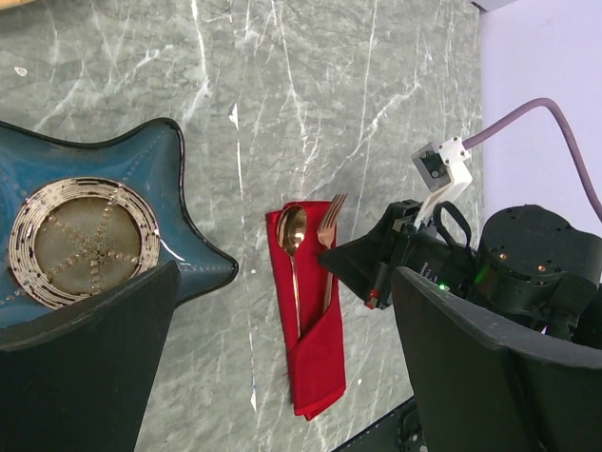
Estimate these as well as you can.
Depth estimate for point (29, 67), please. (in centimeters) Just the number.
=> 26.7
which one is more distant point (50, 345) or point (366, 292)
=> point (366, 292)
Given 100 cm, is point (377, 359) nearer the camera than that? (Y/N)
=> Y
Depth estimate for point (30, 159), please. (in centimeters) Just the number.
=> 24.8
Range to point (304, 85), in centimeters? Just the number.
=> 44.4
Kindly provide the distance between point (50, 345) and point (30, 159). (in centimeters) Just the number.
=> 23.1
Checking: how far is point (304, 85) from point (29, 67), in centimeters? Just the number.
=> 27.4
